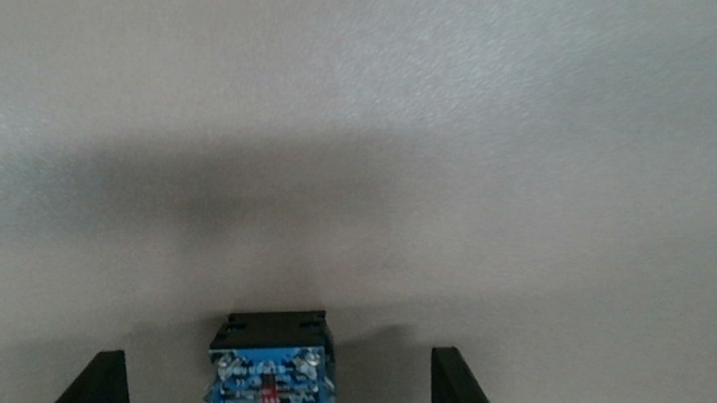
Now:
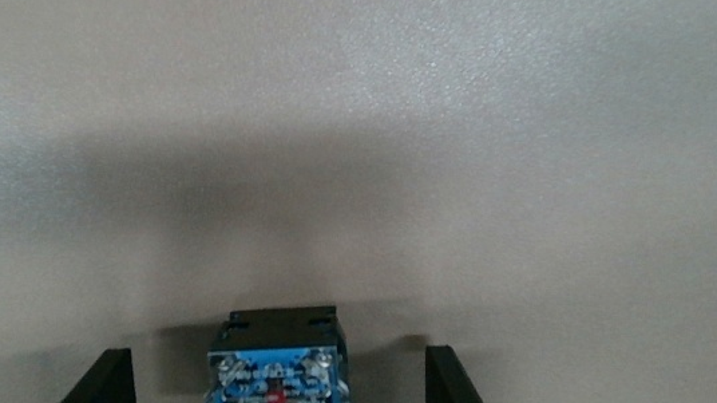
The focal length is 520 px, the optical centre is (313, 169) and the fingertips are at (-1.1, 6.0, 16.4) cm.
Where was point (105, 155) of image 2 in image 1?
[118, 170]
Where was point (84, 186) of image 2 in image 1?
[99, 197]
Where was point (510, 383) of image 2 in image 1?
[504, 376]
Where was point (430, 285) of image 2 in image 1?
[421, 284]
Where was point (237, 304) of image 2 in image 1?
[236, 307]
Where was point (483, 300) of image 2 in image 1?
[477, 297]
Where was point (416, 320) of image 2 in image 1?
[409, 314]
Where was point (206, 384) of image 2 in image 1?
[207, 378]
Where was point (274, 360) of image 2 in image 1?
[268, 358]
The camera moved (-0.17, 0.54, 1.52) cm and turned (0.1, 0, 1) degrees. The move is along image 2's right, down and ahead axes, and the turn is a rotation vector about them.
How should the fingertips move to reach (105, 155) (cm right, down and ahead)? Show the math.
In image 1: (118, 170)
Lens distortion: small
With the camera's turn undone = (118, 170) rotated by (-0.1, 0, -1) degrees = (118, 174)
Shift in y = 174 − 155 = 19 px
Pixels from centre = 174 − 169 = 5 px
Depth = (focal length × move down − pixels from centre × move ahead) ÷ shift = (520 × 0.54 − 5 × 1.52) ÷ 19 = (280.8 − 7.6) ÷ 19 = 273.2 ÷ 19 = 14.4 cm
Right of the camera = (x − centre x) × depth ÷ focal length = (105 − 313) × 14.4 ÷ 520 = -5.8 cm
Down from the camera = (y − centre y) × depth ÷ focal length = (155 − 169) × 14.4 ÷ 520 = -0.4 cm
Offset = (right, down, depth) − fingertips = (-5.8, -0.4, 14.4) − (-1.1, 6.0, 16.4) = (-4.7, -6.4, -2.0) cm
Between the fingers? no
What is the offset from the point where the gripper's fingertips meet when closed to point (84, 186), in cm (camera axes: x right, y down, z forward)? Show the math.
In image 1: (99, 197)
Lens distortion: small
With the camera's turn undone = (99, 197) rotated by (-0.1, 0, -1) degrees = (100, 202)
Shift in x = 100 − 84 = 16 px
Pixels from centre = 100 − 313 = -213 px
Depth = (focal length × move right − pixels from centre × move ahead) ÷ shift = (520 × (-0.17) − (-213) × 1.52) ÷ 16 = (-88.4 − (-323.76)) ÷ 16 = 235.36 ÷ 16 = 14.7 cm
Right of the camera = (x − centre x) × depth ÷ focal length = (84 − 313) × 14.7 ÷ 520 = -6.5 cm
Down from the camera = (y − centre y) × depth ÷ focal length = (186 − 169) × 14.7 ÷ 520 = 0.5 cm
Offset = (right, down, depth) − fingertips = (-6.5, 0.5, 14.7) − (-1.1, 6.0, 16.4) = (-5.4, -5.5, -1.7) cm
Between the fingers? no
